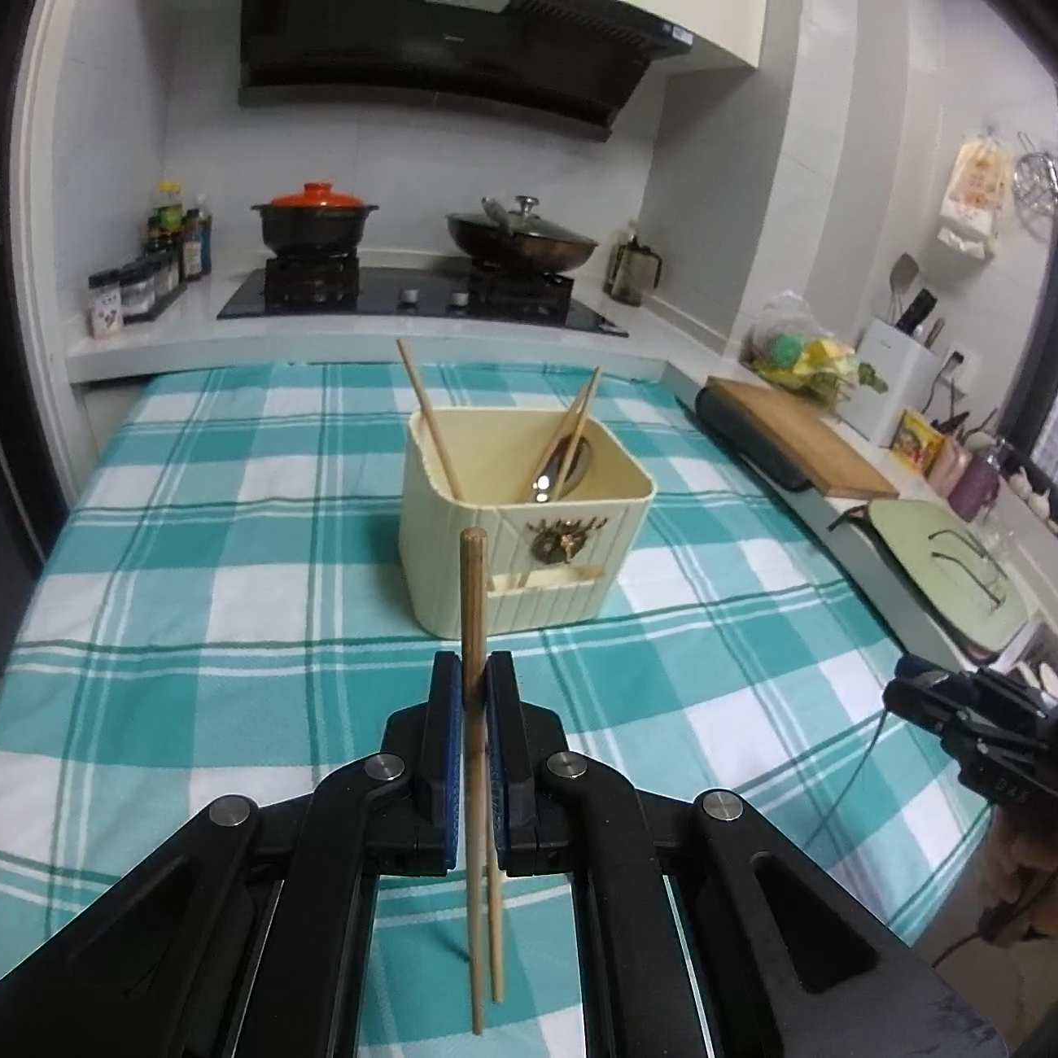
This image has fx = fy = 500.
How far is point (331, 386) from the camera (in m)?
0.653
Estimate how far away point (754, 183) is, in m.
0.732
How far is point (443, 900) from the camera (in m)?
0.222
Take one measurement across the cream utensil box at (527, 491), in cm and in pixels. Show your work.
True size ≈ 17.6 cm
Edges: (525, 629), (529, 409)
Size in pixels = √((529 − 525)² + (629 − 409)²) = 220 px
